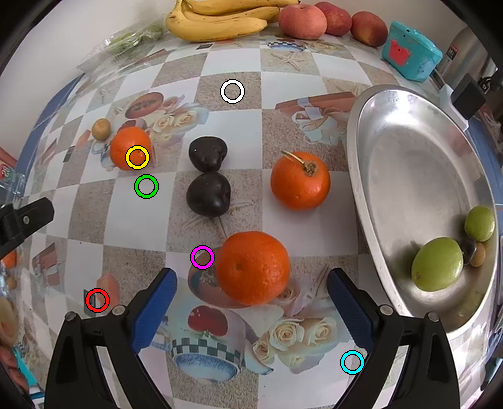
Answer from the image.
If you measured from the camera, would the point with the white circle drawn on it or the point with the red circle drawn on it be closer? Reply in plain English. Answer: the point with the red circle drawn on it
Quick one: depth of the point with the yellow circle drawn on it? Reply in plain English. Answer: The point with the yellow circle drawn on it sits about 12.8 cm away.
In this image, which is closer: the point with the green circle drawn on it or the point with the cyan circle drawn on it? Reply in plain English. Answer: The point with the cyan circle drawn on it is closer.
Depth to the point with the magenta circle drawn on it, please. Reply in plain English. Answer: It's about 12.3 cm away.
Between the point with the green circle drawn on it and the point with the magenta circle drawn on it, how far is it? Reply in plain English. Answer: approx 7.5 cm
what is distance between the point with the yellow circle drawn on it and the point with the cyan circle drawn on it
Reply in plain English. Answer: About 22.5 cm, straight-line.
